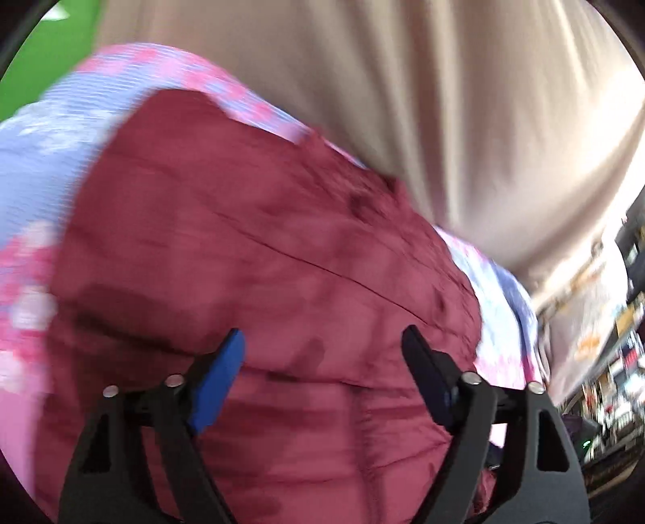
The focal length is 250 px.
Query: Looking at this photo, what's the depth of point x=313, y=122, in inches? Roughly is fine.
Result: 12
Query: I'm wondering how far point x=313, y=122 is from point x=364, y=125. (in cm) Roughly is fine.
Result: 7
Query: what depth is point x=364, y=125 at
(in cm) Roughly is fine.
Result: 30
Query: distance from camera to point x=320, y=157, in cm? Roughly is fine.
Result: 31
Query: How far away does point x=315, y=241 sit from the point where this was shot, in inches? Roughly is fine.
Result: 8
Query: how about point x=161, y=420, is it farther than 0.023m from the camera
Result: Yep.
